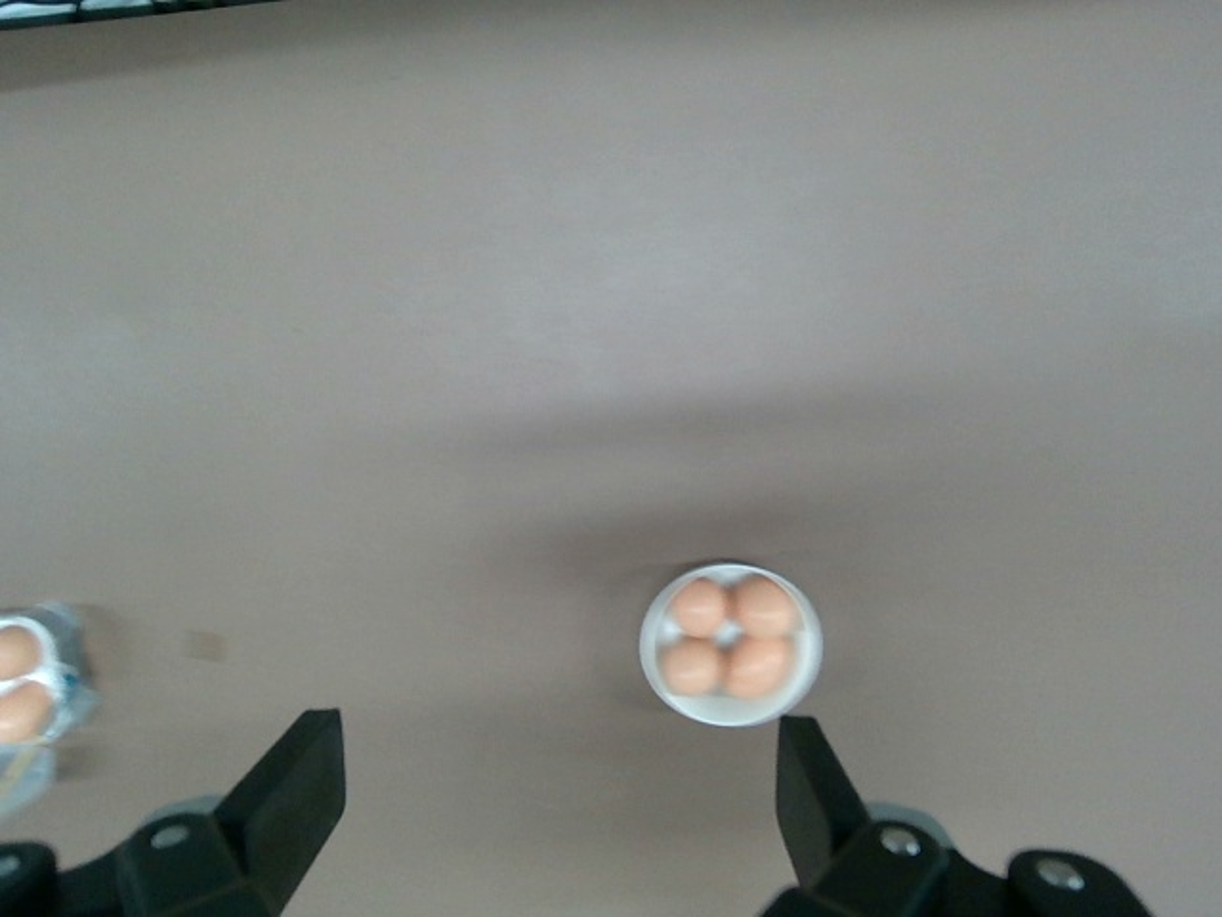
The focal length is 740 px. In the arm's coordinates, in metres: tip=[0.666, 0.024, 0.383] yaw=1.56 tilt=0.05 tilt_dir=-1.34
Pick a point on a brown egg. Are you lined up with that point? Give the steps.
Brown egg: at (760, 660)
Where the gripper would land: (621, 475)
Gap right in the image ≈ 0.097 m
Gap up in the image ≈ -0.122 m
Image right, in the arm's axes = (cos(yaw), sin(yaw)) = (cos(1.56), sin(1.56)) = (0.011, 1.000)
Image up, in the arm's axes = (-sin(yaw), cos(yaw)) = (-1.000, 0.011)
Move = gap right * image right + gap up * image up = 0.097 * (0.011, 1.000) + (-0.122) * (-1.000, 0.011) = (0.123, 0.096) m
Target = tip + move = (0.666, 0.024) + (0.123, 0.096) = (0.789, 0.120) m
Length of the move = sqrt(0.123^2 + 0.096^2) = 0.156 m
Lined up (within 0.02 m)? 0.156 >= 0.02, so no
